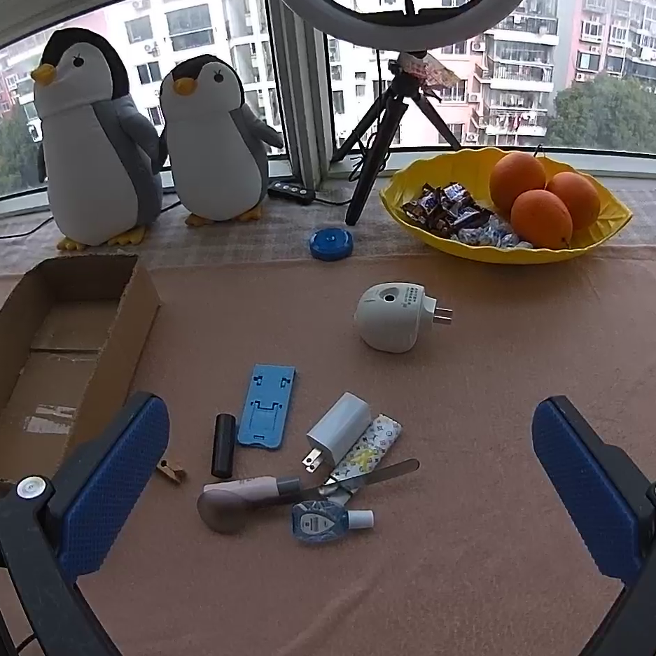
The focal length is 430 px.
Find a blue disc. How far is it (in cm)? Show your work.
Position in the image: (331, 244)
Endpoints: (309, 246), (353, 241)
Apparent size = √((353 − 309)² + (246 − 241)²) = 44 px
Real size ≈ 5.0 cm
Depth = focal length × real size ÷ apparent size = 430 × 5.0 ÷ 44 = 48.9 cm
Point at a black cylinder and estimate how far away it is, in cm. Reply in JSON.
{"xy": [222, 445], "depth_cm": 30.4}
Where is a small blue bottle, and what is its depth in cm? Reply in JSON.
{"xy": [323, 522], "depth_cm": 25.4}
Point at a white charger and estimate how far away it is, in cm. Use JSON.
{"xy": [340, 426], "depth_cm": 29.2}
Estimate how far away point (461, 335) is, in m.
0.387
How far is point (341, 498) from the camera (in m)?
0.275
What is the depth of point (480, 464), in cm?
29.3
